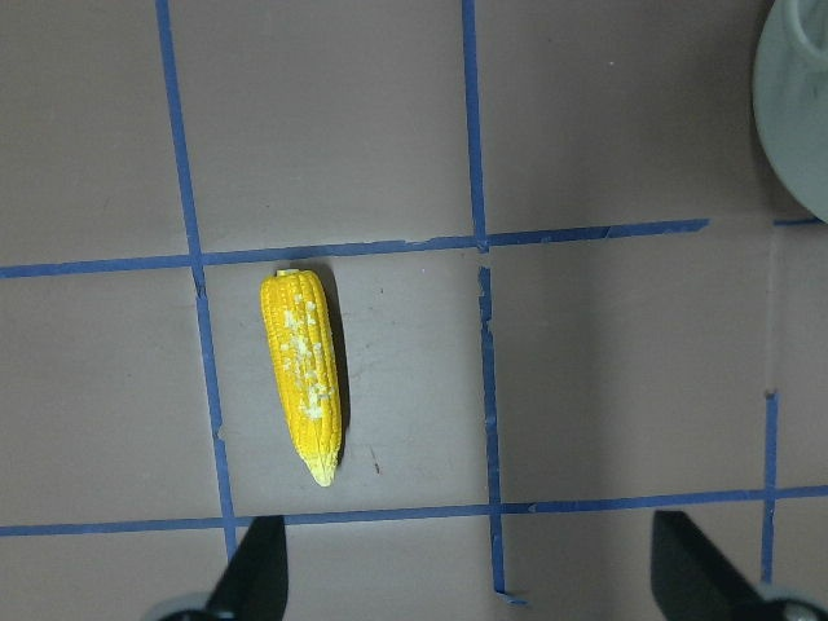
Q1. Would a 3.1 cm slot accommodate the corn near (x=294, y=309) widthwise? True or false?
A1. False.

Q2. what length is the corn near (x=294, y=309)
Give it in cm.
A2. Approximately 18.0 cm.

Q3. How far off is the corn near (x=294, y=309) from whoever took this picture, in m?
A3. I'd say 0.460 m.

